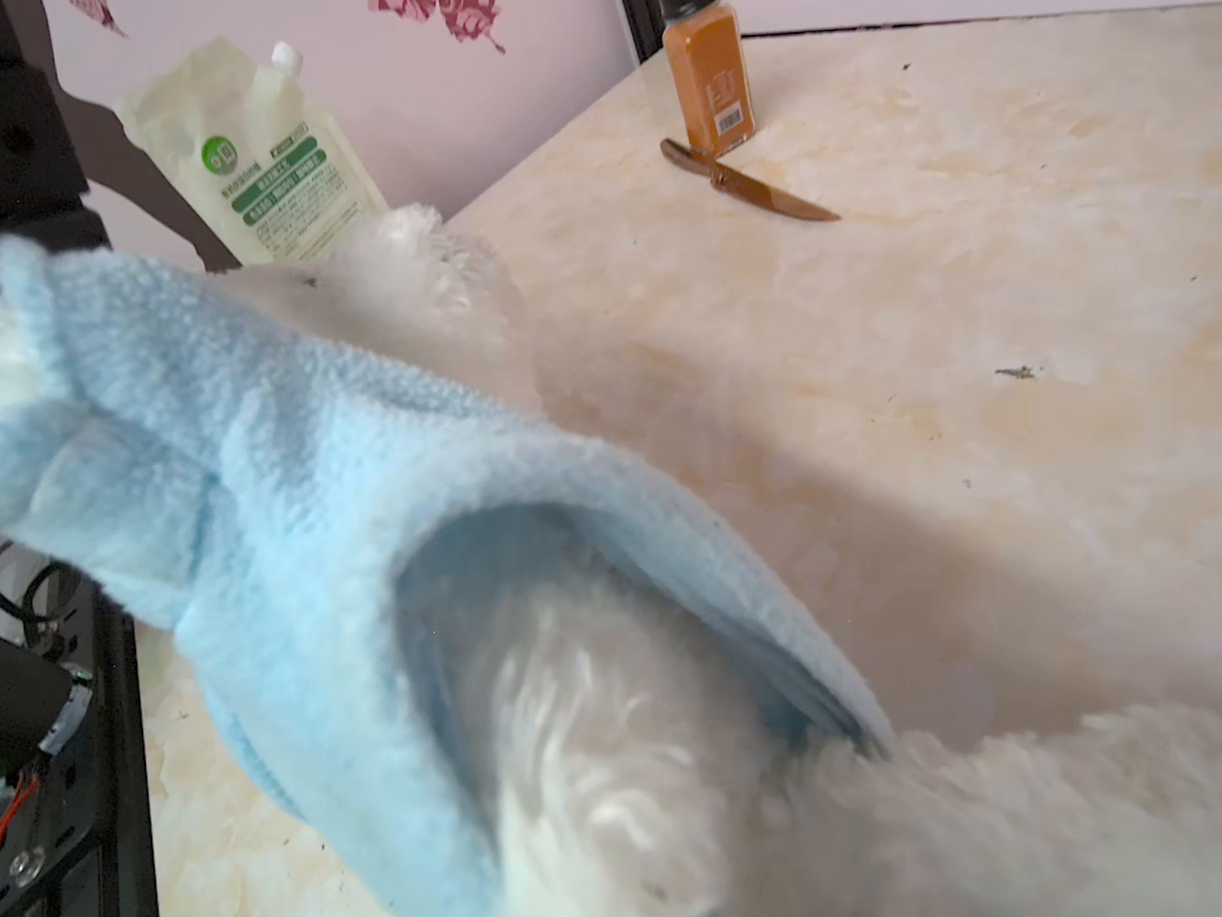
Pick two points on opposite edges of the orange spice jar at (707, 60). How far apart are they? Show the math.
Real size ≈ 5.1 cm
Endpoints: (671, 68), (742, 54)
Size in pixels = √((742 - 671)² + (68 - 54)²) = 72 px
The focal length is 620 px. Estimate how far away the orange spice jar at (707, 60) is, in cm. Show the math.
Depth = focal length · real size / size in pixels = 620 · 5.1 / 72 = 43.9 cm
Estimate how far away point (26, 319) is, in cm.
7.8
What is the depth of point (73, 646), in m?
0.40
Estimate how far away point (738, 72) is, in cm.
44.9
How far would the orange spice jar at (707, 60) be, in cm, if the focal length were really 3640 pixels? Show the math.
Depth = focal length · real size / size in pixels = 3640 · 5.1 / 72 = 257.8 cm
